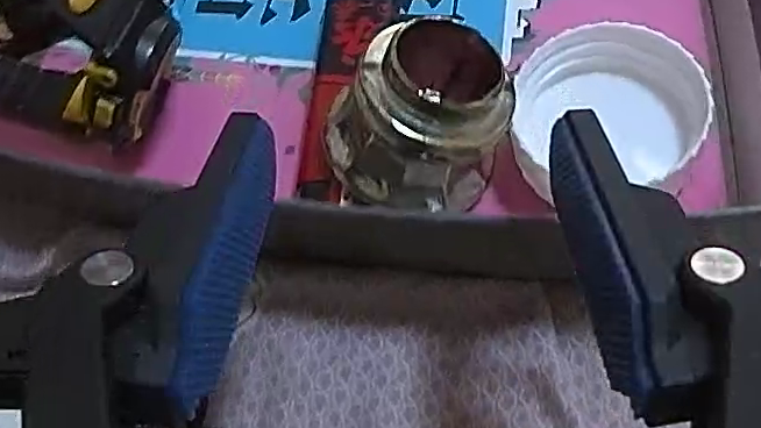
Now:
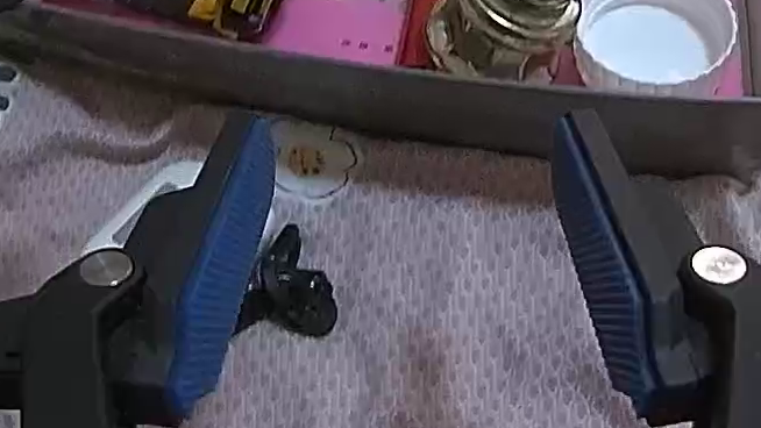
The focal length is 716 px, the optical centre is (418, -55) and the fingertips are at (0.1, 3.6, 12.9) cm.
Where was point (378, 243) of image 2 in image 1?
[294, 389]
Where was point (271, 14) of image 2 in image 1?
[150, 117]
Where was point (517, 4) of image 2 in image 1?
[428, 109]
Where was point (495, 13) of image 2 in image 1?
[400, 122]
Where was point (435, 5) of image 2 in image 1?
[337, 100]
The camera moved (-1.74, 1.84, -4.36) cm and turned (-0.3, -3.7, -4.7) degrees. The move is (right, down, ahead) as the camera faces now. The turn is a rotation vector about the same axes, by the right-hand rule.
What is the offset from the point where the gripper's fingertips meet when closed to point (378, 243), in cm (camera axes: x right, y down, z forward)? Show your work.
Match in image 1: (294, 389)
Lens distortion: too large to triangulate
Estimated depth ~ 19.3 cm
Right of the camera ~ -1.1 cm
Down from the camera ~ 8.6 cm
From the fingertips = (right, down, depth) - fingertips = (-1.1, 8.6, 19.3) - (0.1, 3.6, 12.9) = (-1.2, 5.0, 6.4) cm
If I closed now, would that point be between the fingertips? no
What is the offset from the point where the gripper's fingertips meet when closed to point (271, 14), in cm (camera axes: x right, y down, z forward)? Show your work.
Match in image 1: (150, 117)
Lens distortion: too large to triangulate
Estimated depth ~ 24.7 cm
Right of the camera = (x - centre x) * depth / focal length = (271 - 418) * 24.7 / 716 = -5.1 cm
Down from the camera = (y - centre y) * depth / focal length = (14 - (-55)) * 24.7 / 716 = 2.4 cm
From the fingertips = (right, down, depth) - fingertips = (-5.1, 2.4, 24.7) - (0.1, 3.6, 12.9) = (-5.2, -1.2, 11.8) cm
If I closed now, would that point be between the fingertips? no
